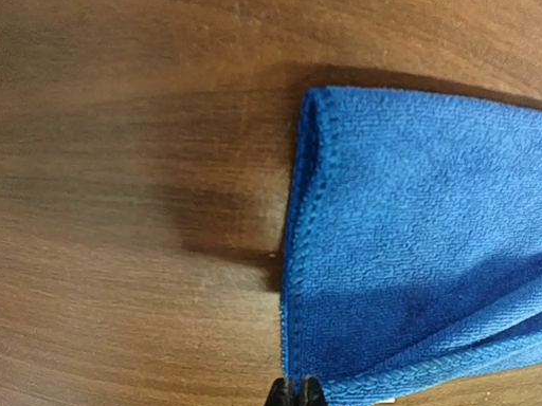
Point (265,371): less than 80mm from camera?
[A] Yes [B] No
[B] No
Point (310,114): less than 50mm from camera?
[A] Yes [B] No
[B] No
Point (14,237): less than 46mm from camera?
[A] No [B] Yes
[A] No
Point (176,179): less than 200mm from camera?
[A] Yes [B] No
[A] Yes
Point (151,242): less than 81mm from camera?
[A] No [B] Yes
[A] No
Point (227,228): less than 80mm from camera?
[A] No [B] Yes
[A] No
